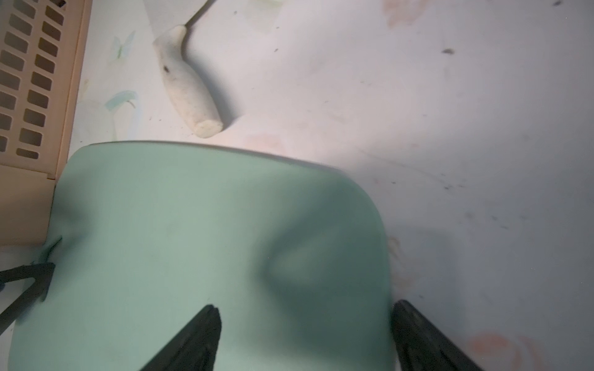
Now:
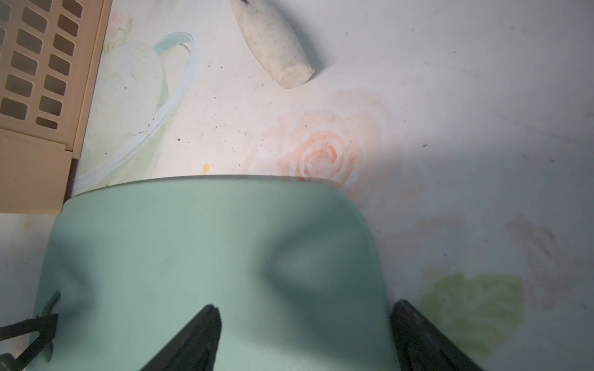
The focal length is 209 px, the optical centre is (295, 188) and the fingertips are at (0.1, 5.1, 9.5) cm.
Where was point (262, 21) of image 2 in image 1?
[178, 87]
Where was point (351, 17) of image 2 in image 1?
[254, 76]
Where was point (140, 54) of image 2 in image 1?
[94, 110]
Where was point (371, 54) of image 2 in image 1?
[270, 105]
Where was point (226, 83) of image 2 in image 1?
[164, 133]
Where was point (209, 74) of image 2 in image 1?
[151, 126]
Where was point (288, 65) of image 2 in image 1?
[199, 121]
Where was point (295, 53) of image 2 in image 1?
[204, 111]
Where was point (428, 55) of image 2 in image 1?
[309, 105]
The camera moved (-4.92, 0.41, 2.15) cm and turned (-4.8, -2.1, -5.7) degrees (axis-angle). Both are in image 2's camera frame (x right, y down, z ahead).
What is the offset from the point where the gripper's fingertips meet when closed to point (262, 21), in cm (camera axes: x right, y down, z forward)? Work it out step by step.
In image 1: (178, 87)
Lens distortion: small
Corrected for the turn = (178, 87) rotated by (4.8, 2.1, 5.7) degrees = (194, 55)
Shift in x = 194 − 262 = -68 px
Pixels from centre = 194 − 295 = -101 px
Depth = (focal length × move right − pixels from centre × move ahead) / shift = (209 × (-4.92) − (-101) × 2.15) / (-68) = (-1028.28 − (-217.15)) / (-68) = -811.13 / (-68) = 11.9 cm
Right of the camera ≈ -2.0 cm
Down from the camera ≈ -8.9 cm
Offset = (right, down, depth) − fingertips = (-2.0, -8.9, 11.9) − (0.1, 5.1, 9.5) = (-2.1, -14.0, 2.4) cm
Would the fingertips close on that exact spot? no
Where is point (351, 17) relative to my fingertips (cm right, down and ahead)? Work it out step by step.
In image 1: (254, 76)
Lens distortion: small
Corrected for the turn = (254, 76) rotated by (4.8, 2.1, 5.7) degrees = (273, 50)
Shift in x = 273 − 351 = -78 px
Pixels from centre = 273 − 295 = -22 px
Depth = (focal length × move right − pixels from centre × move ahead) / shift = (209 × (-4.92) − (-22) × 2.15) / (-78) = (-1028.28 − (-47.3)) / (-78) = -980.98 / (-78) = 12.6 cm
Right of the camera ≈ 3.4 cm
Down from the camera ≈ -9.7 cm
Offset = (right, down, depth) − fingertips = (3.4, -9.7, 12.6) − (0.1, 5.1, 9.5) = (3.3, -14.8, 3.1) cm
Would the fingertips close on that exact spot? no
